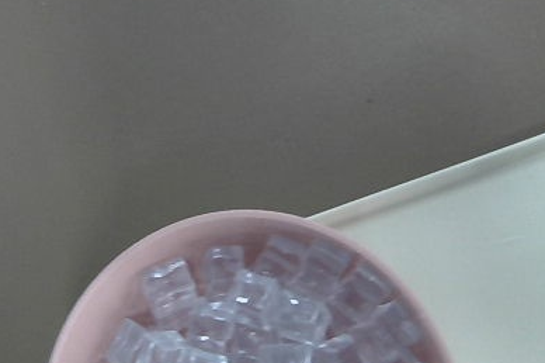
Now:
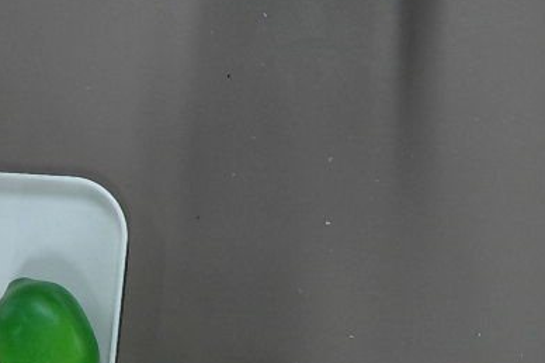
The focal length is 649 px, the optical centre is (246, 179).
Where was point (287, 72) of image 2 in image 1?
out of view
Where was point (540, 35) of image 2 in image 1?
out of view
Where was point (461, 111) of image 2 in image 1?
out of view
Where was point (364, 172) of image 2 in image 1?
out of view
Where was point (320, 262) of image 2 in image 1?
out of view
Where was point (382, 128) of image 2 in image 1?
out of view
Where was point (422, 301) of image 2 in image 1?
out of view
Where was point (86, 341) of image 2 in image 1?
out of view
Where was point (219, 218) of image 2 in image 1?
out of view
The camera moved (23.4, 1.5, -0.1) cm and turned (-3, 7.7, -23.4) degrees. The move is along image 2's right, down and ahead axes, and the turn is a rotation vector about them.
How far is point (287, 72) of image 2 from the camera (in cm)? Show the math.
Match in image 1: out of view, so can't triangulate
Depth ≈ 38.6 cm
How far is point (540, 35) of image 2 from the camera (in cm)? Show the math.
Match in image 1: out of view, so can't triangulate
Depth ≈ 37.8 cm
